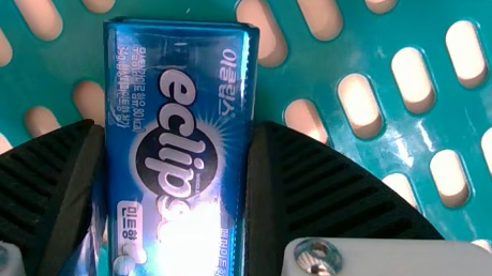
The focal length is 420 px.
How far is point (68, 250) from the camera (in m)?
0.076
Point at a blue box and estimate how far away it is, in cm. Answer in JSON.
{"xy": [180, 78], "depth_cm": 10.6}
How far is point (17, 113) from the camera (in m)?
0.133
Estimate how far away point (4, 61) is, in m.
0.129
